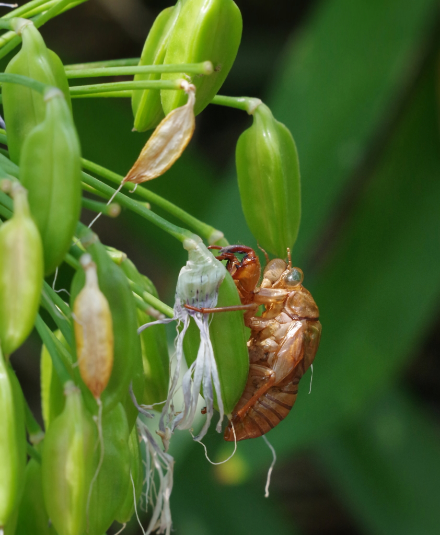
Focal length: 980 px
Need depth of the green seed pod at x=53, y=177 from the camera.
Answer:
approx. 11.9 cm
distance camera the point at x=32, y=290
Answer:
approx. 11.5 cm
In three-dimensional space, how far apart are the green seed pod at x=53, y=177 and the white fibrous strand at x=204, y=364?
Answer:
approx. 3.6 cm
Can you tell how far the thin green stalk at x=162, y=204 is from the camera?
Answer:
approx. 14.5 cm
